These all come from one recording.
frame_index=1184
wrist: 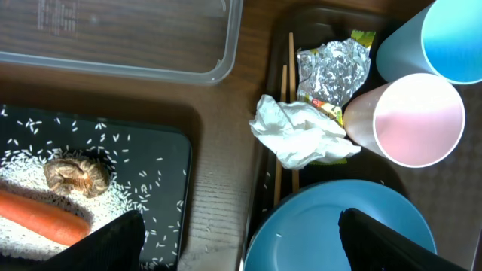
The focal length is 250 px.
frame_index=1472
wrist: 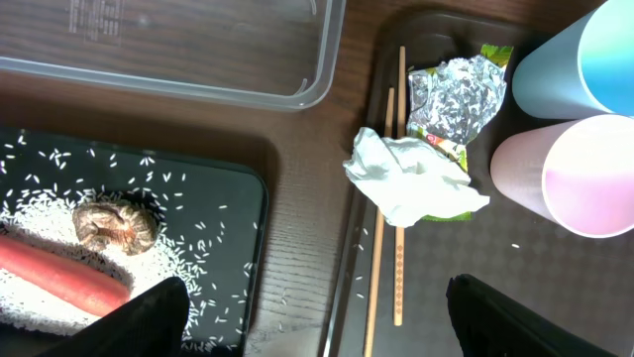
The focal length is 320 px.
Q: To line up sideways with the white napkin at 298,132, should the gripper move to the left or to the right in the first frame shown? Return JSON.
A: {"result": "right"}
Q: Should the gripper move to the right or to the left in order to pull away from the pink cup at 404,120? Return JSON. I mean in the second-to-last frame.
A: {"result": "left"}
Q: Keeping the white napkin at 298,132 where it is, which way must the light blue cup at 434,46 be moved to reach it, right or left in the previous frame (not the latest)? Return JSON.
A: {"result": "left"}
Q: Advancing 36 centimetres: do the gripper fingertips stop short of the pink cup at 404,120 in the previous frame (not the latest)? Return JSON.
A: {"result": false}
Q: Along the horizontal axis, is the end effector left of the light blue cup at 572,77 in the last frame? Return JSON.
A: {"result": true}
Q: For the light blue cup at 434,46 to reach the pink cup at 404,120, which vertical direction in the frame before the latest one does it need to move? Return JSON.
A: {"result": "down"}
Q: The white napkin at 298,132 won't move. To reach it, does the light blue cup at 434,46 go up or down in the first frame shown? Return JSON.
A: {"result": "down"}
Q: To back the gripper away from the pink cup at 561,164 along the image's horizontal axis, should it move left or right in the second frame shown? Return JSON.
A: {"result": "left"}
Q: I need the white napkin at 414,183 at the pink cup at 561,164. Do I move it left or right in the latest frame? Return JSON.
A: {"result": "right"}
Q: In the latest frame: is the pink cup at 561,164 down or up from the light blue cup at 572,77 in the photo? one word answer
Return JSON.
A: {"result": "down"}
